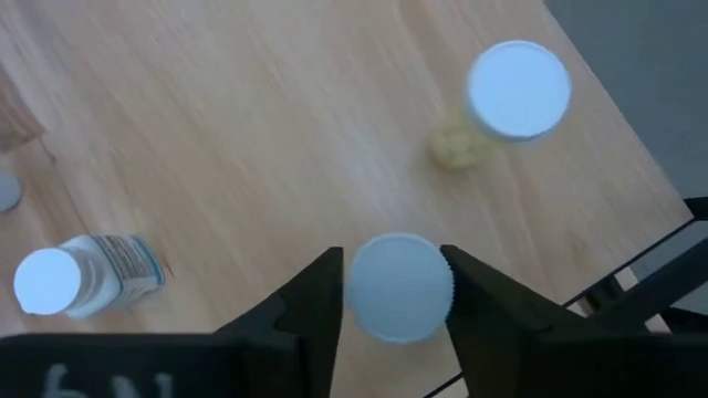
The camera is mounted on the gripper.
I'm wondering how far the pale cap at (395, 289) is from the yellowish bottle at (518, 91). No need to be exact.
~6 centimeters

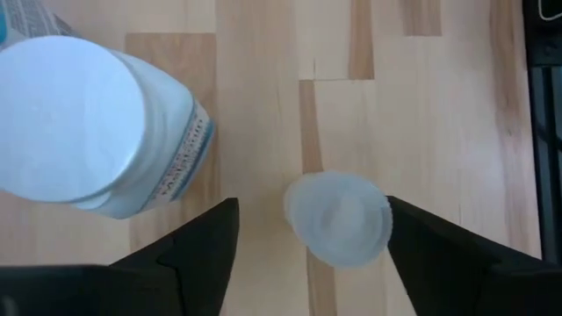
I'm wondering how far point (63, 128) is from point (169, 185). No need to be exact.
~4 centimeters

